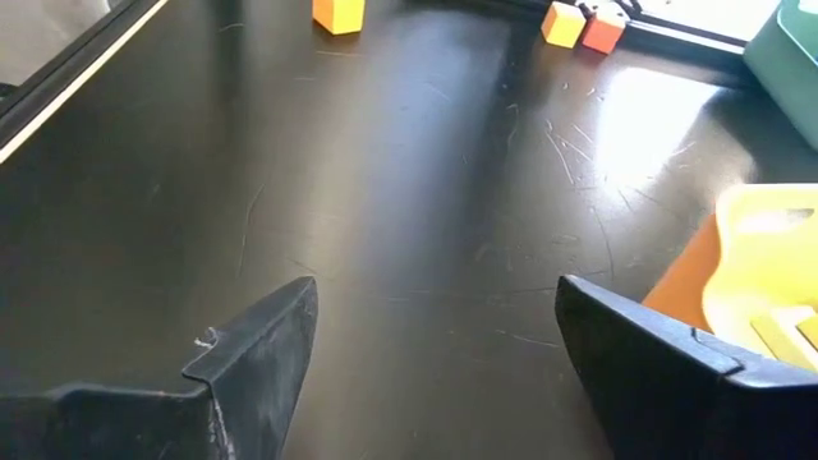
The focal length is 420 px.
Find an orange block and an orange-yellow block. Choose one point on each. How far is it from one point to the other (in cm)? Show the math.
Orange block: at (606, 24), depth ~ 42.5 cm
Orange-yellow block: at (339, 18), depth ~ 34.2 cm
Gap across the image ~ 26.2 cm
Depth gap = 42.5 - 34.2 = 8.3 cm
Straight-line distance = sqrt(gap across the image**2 + depth gap**2) = sqrt(26.2**2 + 8.3**2) = 27.5 cm
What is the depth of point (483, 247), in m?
0.229
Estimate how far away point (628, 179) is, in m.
0.303
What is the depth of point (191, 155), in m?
0.228
